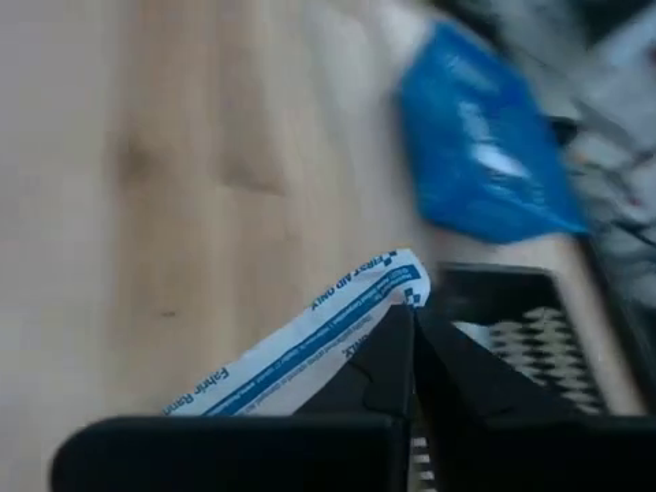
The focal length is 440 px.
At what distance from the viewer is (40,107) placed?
0.178 metres

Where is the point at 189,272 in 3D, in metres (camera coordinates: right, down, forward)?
(-0.054, 0.011, 0.181)

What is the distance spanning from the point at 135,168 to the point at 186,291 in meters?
0.056

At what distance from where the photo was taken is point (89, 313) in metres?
0.155

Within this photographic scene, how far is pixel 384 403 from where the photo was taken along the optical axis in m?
0.061

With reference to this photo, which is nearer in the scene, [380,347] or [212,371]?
[380,347]

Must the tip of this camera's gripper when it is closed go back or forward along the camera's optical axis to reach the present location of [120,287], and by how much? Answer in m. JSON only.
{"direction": "forward", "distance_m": 0.057}

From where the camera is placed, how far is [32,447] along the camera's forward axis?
13.2cm

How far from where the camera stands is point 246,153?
22.6 cm

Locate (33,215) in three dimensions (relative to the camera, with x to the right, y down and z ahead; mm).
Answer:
(-99, -10, 159)

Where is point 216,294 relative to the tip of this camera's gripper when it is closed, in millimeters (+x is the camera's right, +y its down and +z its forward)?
(-65, 1, 76)

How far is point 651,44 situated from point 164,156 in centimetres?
407.6

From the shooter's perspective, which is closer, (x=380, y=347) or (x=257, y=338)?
(x=380, y=347)

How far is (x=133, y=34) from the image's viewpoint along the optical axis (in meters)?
0.218

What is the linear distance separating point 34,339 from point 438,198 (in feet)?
0.683

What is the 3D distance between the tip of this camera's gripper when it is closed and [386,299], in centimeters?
1.2

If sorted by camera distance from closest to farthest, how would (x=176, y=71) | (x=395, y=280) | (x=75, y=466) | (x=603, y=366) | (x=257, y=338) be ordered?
(x=75, y=466), (x=395, y=280), (x=257, y=338), (x=176, y=71), (x=603, y=366)

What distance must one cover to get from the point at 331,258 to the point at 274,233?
0.033m

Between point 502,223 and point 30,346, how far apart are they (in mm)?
250

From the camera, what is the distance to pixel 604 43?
340.2 centimetres

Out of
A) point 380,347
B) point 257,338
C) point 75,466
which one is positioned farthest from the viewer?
point 257,338

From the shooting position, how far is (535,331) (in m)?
0.247

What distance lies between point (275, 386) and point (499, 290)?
159 millimetres

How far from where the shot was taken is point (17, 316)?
144 mm

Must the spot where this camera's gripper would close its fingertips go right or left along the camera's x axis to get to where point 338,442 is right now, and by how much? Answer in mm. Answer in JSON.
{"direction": "left", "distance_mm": 20}

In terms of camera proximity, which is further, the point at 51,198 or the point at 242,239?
the point at 242,239

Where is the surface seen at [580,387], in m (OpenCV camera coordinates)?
(0.135, 0.076, 0.226)
